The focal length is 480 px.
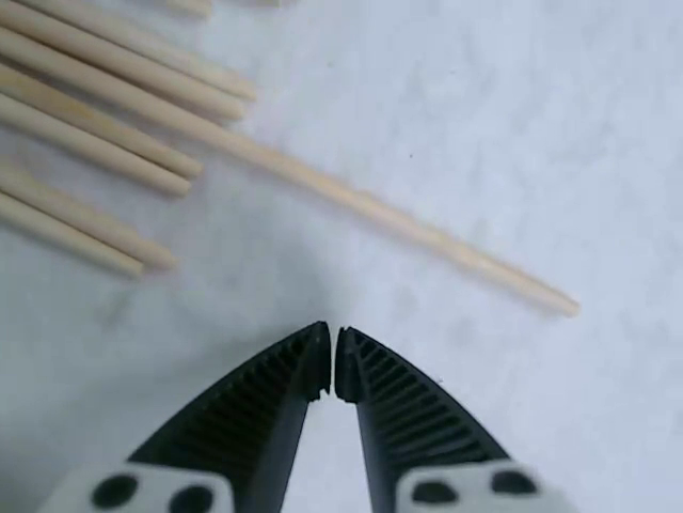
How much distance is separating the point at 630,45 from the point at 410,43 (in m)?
0.08

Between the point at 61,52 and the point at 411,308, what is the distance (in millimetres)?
123

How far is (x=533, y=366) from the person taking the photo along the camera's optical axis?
0.562ft

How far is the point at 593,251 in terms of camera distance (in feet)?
0.57

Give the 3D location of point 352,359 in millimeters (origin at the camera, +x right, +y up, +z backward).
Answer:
(0, -24, -114)

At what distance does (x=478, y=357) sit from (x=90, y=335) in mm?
121

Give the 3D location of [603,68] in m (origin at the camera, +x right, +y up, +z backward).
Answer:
(0.088, 0.066, -0.169)

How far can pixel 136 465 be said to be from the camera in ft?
0.26

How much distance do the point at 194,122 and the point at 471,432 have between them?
0.11 m

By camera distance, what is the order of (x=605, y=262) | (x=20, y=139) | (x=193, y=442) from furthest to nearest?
1. (x=605, y=262)
2. (x=20, y=139)
3. (x=193, y=442)

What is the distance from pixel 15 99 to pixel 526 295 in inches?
6.43

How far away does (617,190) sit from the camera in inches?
6.84

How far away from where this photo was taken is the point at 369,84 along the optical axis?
148mm

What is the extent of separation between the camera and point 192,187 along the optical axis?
5.42 inches

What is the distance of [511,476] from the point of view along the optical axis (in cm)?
7.7

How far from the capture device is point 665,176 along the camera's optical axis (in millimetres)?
178

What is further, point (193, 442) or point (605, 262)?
point (605, 262)

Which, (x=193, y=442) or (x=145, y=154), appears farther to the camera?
(x=145, y=154)

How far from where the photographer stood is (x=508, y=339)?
0.17m

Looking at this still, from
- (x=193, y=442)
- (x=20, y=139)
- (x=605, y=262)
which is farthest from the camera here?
(x=605, y=262)

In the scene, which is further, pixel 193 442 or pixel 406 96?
pixel 406 96

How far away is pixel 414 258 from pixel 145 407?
9.3 cm

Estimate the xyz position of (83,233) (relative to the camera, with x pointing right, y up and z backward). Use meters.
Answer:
(-0.073, 0.006, -0.132)
